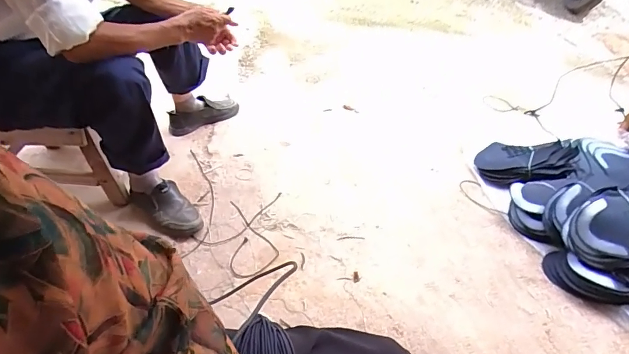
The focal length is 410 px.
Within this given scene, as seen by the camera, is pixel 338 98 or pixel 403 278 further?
pixel 338 98

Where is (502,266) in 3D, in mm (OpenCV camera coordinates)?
(485, 231, 1050)

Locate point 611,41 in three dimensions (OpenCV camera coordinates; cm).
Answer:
(143.0, -65.1, 195.3)

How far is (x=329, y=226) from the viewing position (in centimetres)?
112.1

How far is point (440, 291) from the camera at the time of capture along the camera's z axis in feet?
3.195

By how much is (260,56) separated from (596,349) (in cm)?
163.6

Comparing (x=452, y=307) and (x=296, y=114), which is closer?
(x=452, y=307)

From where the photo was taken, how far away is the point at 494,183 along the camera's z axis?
125.9 centimetres

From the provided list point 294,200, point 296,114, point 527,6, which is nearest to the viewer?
point 294,200

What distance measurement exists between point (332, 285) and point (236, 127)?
77.4 centimetres

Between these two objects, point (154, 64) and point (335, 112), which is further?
point (335, 112)

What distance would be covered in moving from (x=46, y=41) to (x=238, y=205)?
0.596m

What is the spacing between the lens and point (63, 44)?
0.768m

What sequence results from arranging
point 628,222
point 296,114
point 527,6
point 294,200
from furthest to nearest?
point 527,6 → point 296,114 → point 294,200 → point 628,222

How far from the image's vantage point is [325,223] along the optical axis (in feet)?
3.696

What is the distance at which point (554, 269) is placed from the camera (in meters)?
1.021

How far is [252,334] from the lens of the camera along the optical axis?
0.426 meters

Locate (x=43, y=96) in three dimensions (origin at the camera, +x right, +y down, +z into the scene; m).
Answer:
(-0.571, -0.169, 0.857)

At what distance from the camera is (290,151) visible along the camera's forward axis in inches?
54.35

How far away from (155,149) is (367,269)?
23.28 inches

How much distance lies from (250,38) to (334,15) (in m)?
0.438

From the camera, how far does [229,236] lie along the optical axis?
108.1 cm

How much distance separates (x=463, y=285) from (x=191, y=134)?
1029 mm
